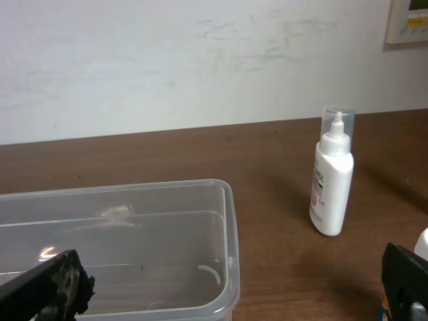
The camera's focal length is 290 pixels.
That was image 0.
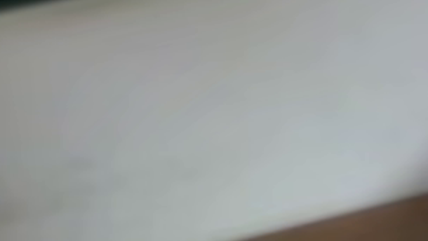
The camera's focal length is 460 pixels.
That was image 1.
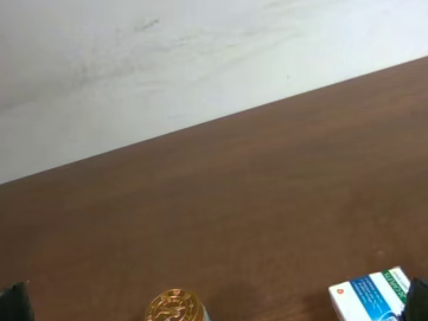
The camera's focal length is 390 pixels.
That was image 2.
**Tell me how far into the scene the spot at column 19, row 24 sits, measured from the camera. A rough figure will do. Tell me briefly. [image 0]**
Looks like 526mm.

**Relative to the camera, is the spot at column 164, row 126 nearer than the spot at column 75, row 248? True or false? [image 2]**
false

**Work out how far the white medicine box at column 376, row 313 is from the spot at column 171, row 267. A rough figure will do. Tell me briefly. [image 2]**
Best guess: 188mm.

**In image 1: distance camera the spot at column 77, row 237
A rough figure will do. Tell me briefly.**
That's 501mm.

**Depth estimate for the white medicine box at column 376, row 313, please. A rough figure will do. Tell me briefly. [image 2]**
Looks like 233mm.

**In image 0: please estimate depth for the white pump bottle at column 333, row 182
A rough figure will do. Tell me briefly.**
The white pump bottle at column 333, row 182 sits about 284mm away.

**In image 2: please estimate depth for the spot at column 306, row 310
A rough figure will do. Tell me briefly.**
It's 280mm away.

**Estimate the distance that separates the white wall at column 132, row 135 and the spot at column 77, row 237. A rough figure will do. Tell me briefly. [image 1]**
~136mm

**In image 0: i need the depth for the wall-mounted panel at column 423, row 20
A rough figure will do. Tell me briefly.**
The camera is 515mm from the wall-mounted panel at column 423, row 20.

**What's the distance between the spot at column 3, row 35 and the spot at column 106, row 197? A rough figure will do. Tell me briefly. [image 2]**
roughly 272mm

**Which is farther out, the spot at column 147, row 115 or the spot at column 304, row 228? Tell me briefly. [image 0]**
The spot at column 147, row 115.

